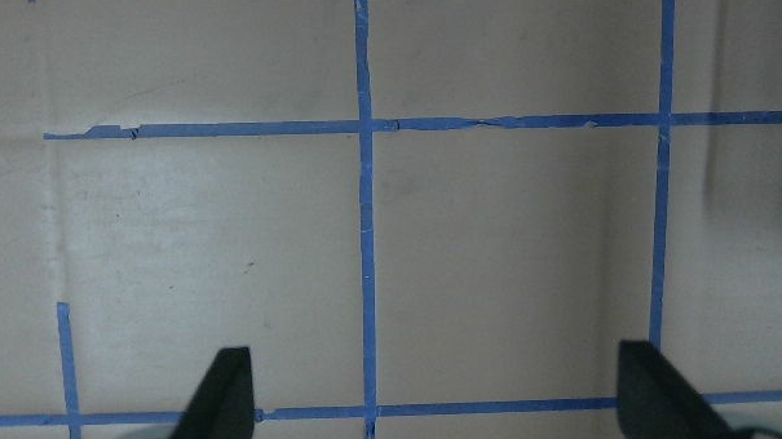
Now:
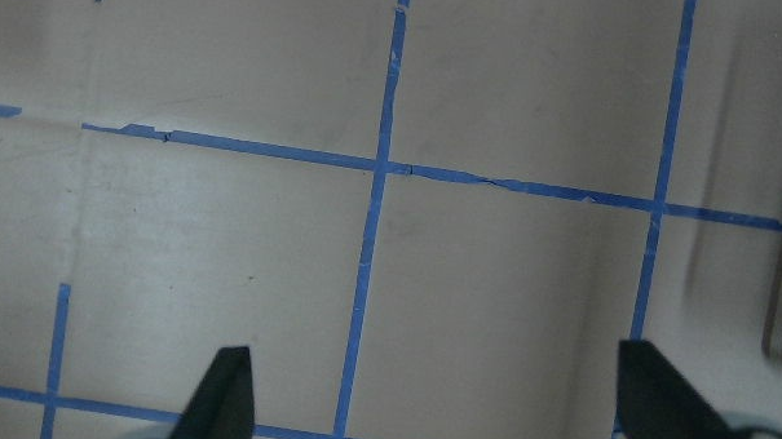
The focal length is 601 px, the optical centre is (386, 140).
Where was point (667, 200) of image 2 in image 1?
[673, 111]
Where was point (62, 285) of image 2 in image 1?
[59, 304]
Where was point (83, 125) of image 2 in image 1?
[45, 136]
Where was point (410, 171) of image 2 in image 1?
[397, 125]
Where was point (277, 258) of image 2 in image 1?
[275, 240]
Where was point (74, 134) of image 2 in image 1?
[37, 147]
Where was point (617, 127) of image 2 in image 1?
[610, 42]
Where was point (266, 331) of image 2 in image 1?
[278, 314]
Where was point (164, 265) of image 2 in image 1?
[160, 266]
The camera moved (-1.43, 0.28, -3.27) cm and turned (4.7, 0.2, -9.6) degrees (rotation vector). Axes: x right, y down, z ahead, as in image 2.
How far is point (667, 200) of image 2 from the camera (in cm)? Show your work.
Match in image 1: (673, 111)
Lens distortion: small
Corrected for the turn = (673, 111) rotated by (-4.7, -0.2, 9.6) degrees = (668, 208)
Parallax in y = 208 − 200 = 8 px, too small to triangulate
Depth by eye ≈ 50.6 cm
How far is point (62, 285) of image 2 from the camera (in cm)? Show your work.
Match in image 1: (59, 304)
Lens distortion: small
Corrected for the turn = (59, 304) rotated by (-4.7, -0.2, 9.6) degrees = (21, 299)
Parallax in x = 21 − 62 = -41 px
Pixels from centre = 21 − 386 = -365 px
Depth = (focal length × move right − pixels from centre × move ahead) / parallax = (601 × (-1.43) − (-365) × (-3.27)) / (-41) = (-859.43 − 1193.55) / (-41) = -2052.98 / (-41) = 50.1 cm
